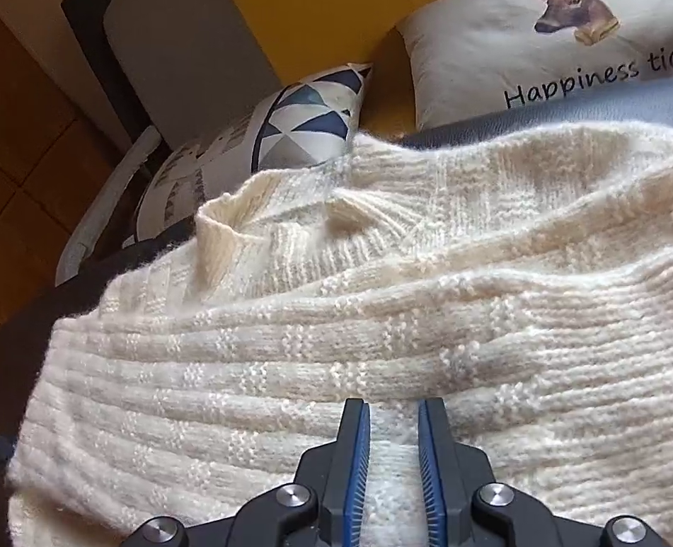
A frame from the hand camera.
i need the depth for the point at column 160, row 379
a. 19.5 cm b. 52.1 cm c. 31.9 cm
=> a. 19.5 cm
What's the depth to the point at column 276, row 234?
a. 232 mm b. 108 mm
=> a. 232 mm
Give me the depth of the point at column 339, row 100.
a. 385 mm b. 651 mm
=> b. 651 mm
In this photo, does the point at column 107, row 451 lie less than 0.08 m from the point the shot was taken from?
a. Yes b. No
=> b. No
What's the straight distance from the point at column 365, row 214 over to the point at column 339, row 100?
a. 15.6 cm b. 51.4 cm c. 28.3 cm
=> b. 51.4 cm
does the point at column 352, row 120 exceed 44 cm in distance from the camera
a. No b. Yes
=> b. Yes
